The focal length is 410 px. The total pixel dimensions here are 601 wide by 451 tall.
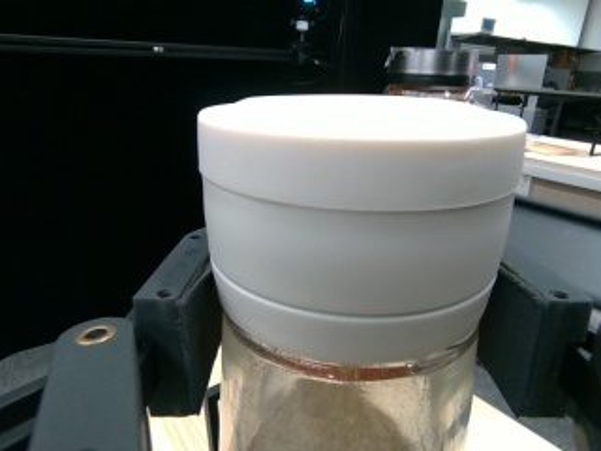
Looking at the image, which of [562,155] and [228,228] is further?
[562,155]

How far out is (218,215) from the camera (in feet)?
0.227

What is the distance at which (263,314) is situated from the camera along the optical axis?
0.070 metres

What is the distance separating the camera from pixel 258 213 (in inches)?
2.47

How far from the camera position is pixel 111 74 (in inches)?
42.64

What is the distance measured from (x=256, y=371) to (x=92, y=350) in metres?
0.028

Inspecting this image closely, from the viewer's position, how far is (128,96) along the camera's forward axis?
3.712ft

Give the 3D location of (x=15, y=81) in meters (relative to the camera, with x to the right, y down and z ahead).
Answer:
(-0.664, -0.336, 0.957)

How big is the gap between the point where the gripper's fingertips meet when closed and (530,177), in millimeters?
1620

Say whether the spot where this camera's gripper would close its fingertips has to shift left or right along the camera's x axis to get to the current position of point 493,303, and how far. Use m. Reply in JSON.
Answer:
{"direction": "right", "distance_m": 0.030}

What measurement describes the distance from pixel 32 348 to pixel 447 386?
1400mm

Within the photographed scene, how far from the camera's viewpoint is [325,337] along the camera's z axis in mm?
67

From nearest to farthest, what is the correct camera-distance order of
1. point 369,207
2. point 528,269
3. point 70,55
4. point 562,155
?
point 369,207 → point 528,269 → point 70,55 → point 562,155

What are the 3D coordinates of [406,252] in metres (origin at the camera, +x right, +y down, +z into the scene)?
(0.016, 0.004, 0.061)

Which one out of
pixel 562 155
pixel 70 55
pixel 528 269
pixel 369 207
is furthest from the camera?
pixel 562 155

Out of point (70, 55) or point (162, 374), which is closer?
point (162, 374)

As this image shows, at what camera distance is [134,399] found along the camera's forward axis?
55 mm

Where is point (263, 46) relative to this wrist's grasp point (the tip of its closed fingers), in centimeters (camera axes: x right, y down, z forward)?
(-12.6, -57.8, 118.8)

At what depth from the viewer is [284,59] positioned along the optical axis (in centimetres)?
134.3

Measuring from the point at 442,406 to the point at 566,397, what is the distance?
0.076 feet

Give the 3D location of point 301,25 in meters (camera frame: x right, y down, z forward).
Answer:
(0.004, -0.618, 1.258)

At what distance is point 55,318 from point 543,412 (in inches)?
54.16

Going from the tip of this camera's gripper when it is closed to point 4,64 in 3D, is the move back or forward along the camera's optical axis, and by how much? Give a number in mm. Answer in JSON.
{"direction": "forward", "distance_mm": 820}

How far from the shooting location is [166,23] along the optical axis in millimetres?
1082

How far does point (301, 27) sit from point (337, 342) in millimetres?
1350

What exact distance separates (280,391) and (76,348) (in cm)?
3.5

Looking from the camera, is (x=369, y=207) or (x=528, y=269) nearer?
(x=369, y=207)
